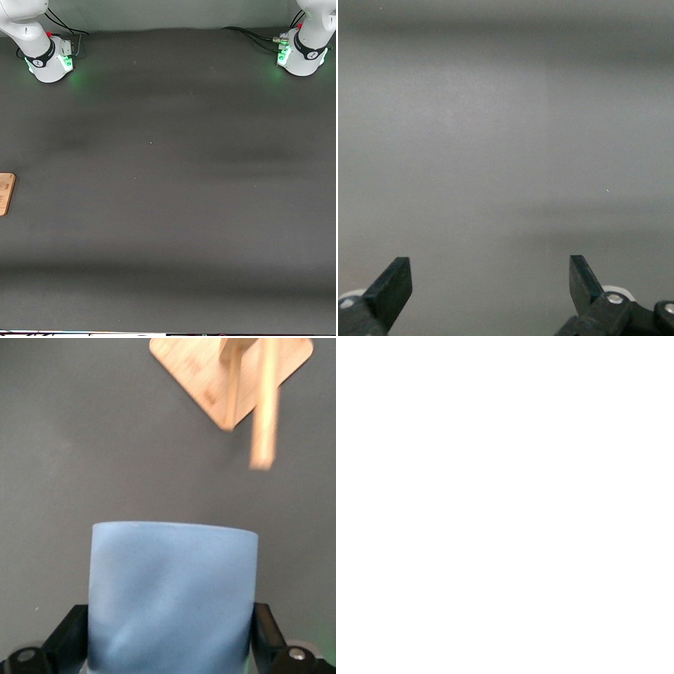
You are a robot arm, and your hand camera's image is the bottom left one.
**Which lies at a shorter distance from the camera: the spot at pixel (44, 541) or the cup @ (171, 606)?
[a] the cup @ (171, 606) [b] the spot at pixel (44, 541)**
[a] the cup @ (171, 606)

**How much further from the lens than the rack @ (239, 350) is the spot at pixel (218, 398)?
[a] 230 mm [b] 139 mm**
[b] 139 mm

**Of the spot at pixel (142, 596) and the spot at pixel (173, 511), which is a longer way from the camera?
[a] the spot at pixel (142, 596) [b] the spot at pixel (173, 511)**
[b] the spot at pixel (173, 511)

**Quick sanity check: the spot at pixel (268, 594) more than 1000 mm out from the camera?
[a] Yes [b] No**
[b] No

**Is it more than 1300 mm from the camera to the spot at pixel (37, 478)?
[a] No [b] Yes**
[a] No

